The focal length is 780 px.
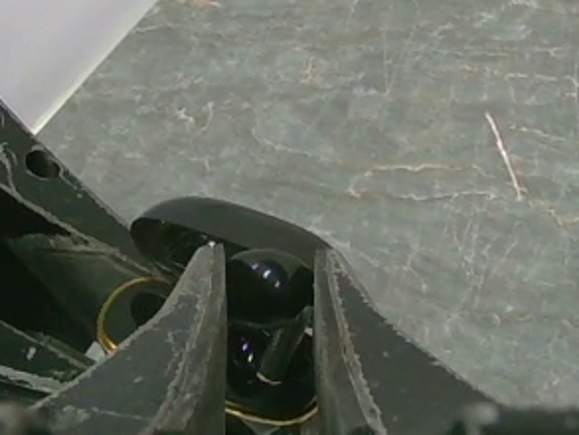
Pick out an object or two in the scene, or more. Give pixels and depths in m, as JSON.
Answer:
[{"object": "black earbud", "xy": [275, 275], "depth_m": 0.150}]

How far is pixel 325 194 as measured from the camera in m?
0.520

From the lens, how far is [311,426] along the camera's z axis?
170mm

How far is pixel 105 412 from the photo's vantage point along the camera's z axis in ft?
0.254

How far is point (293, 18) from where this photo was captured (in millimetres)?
616

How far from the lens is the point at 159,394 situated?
3.28 inches

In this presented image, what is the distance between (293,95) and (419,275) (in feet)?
0.601

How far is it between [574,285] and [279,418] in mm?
302

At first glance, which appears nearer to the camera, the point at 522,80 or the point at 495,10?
the point at 522,80

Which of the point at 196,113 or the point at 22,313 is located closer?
the point at 22,313

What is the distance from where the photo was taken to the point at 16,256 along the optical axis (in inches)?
8.32

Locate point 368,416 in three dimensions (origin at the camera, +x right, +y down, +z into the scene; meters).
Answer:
(0.008, 0.019, 0.075)

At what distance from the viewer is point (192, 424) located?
0.076m

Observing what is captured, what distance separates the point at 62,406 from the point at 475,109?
18.01 inches

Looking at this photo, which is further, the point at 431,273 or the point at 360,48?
the point at 360,48

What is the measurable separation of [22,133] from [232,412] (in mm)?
90

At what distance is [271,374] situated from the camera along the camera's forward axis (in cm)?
16.0

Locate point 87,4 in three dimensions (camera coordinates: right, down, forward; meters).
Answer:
(-0.197, -0.208, 0.740)
